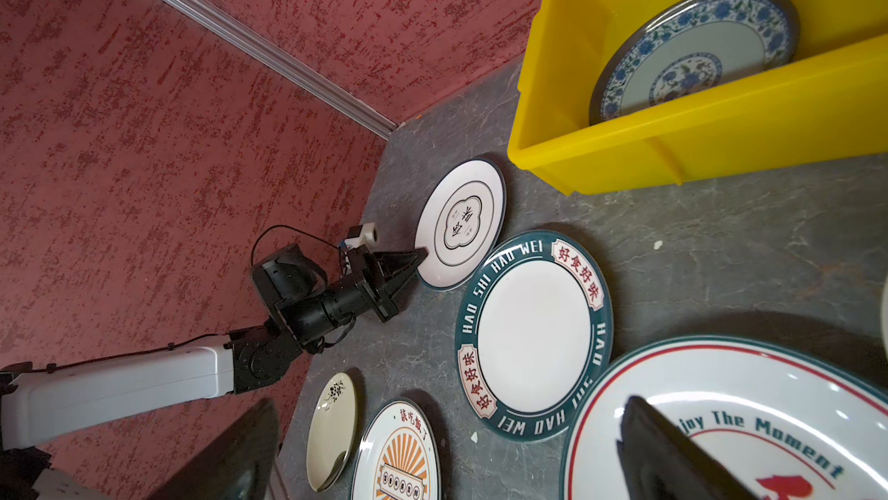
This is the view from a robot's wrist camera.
> With col = 1 - int(2 * x / width), which index would the blue-floral plate seen at (727, 34) get, column 1 or column 0?
column 0
> Which side edge, right or left, would the yellow plastic bin seen at (852, 101) leave the frame through if it took the shortest horizontal path out?
right
